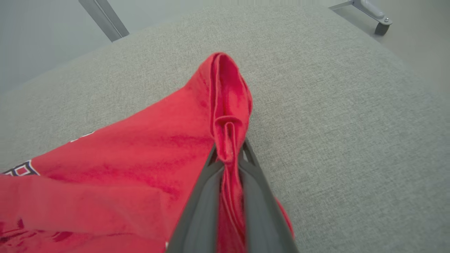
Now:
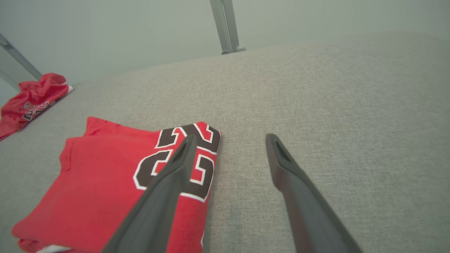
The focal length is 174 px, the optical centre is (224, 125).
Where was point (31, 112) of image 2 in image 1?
out of view
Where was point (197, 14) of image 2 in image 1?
[63, 10]
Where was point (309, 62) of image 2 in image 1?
[155, 45]
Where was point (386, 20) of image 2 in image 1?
out of view
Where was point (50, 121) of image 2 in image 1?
out of view
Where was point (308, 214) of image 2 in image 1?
on the gripper
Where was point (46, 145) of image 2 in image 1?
out of view
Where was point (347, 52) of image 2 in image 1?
[193, 25]
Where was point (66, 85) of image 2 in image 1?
out of view
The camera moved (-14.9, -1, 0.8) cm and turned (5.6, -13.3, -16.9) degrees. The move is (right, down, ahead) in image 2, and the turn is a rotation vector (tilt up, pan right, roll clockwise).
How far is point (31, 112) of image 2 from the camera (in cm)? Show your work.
Same point in image 1: out of view, so can't triangulate
Estimated depth: about 38.3 cm
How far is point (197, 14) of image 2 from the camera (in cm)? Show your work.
Same point in image 1: (63, 10)
Lens distortion: too large to triangulate
Estimated depth: about 62.0 cm
